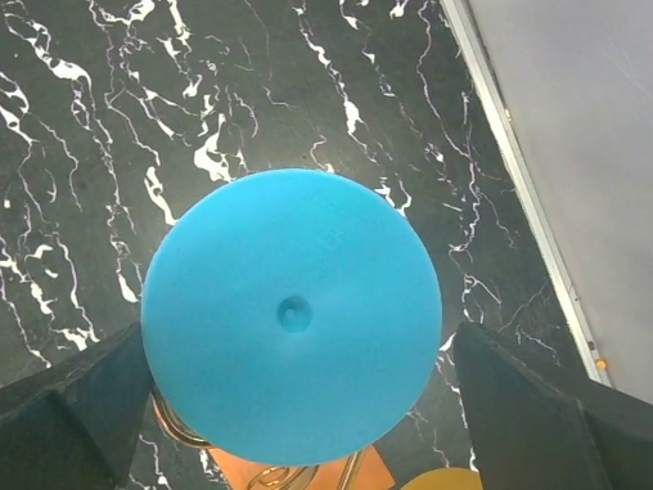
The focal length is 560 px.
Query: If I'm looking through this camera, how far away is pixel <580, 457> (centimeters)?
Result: 8.1 centimeters
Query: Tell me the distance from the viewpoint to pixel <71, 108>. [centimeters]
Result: 46.1 centimeters
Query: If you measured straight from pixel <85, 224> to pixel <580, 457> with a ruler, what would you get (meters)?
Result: 0.453 meters
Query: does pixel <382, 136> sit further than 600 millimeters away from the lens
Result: no
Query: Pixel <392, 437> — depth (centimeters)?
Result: 48.7 centimeters
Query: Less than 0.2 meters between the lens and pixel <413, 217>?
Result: no
